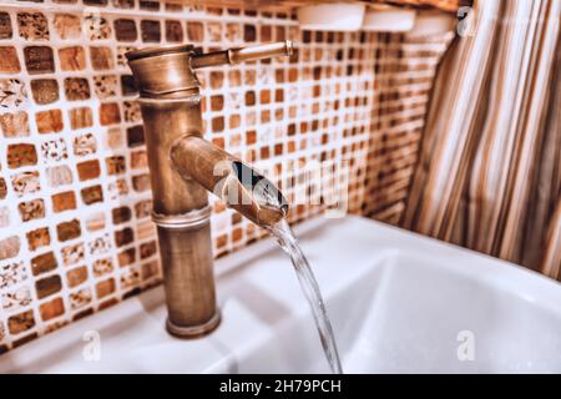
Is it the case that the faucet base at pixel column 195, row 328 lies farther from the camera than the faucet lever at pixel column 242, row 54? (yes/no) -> yes
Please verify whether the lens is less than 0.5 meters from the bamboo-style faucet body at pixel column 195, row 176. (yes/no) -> yes
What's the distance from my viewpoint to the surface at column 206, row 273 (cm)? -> roughly 44.3 centimeters
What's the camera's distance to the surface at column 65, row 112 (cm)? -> roughly 41.8 centimeters
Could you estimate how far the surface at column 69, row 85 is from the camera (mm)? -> roughly 415 millimeters
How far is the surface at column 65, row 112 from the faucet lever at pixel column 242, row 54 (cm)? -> roughly 15.2 centimeters
